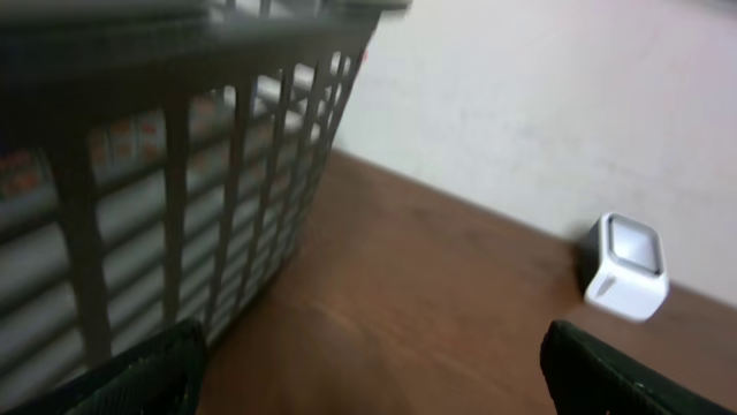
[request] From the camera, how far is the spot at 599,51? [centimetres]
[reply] Approx. 49.4 cm.
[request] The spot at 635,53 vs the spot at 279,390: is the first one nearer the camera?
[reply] No.
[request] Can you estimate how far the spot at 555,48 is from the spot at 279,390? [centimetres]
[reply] Approx. 53.1 cm.
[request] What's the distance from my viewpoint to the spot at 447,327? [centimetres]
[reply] Approx. 40.0 cm.
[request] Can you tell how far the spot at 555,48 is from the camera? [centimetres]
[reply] Approx. 50.8 cm.
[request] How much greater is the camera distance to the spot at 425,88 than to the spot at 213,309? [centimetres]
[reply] Approx. 34.3 cm.
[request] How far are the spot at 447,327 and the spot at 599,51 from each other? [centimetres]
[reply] Approx. 41.5 cm.
